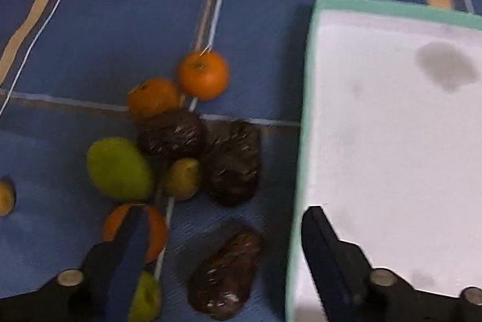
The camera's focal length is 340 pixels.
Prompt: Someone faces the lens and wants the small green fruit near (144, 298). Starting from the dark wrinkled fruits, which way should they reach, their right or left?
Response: right

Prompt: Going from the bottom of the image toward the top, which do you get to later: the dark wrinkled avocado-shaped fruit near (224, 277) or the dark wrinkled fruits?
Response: the dark wrinkled fruits

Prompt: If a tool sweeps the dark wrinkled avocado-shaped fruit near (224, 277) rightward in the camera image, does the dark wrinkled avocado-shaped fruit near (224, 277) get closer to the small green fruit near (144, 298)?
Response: no

